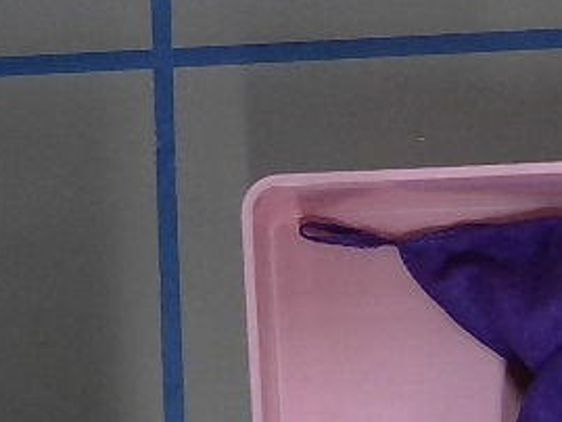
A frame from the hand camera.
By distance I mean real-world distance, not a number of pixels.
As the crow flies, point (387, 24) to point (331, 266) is 0.124 m.
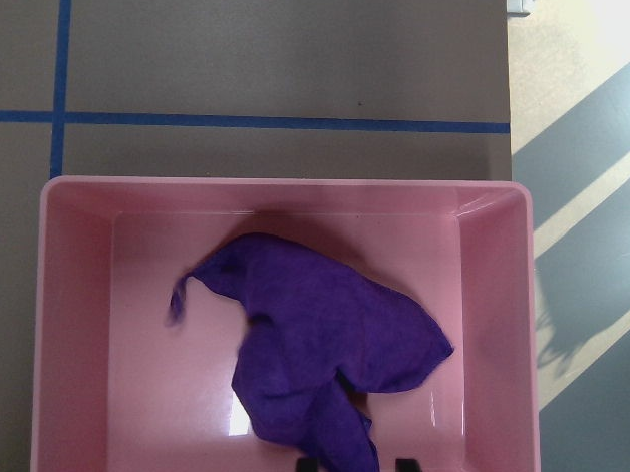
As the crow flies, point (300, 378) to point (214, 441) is 0.105 m.
